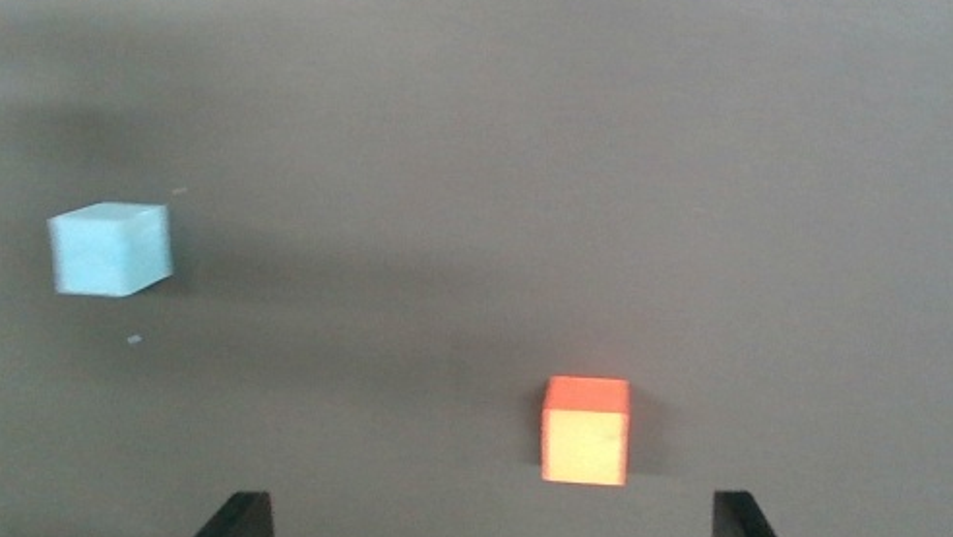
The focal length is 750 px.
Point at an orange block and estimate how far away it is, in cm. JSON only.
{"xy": [585, 423], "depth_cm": 56.9}
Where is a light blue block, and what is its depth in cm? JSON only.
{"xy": [111, 245], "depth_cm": 58.1}
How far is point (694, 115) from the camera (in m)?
0.559
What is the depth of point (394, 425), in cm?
65.5
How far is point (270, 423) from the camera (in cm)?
67.0
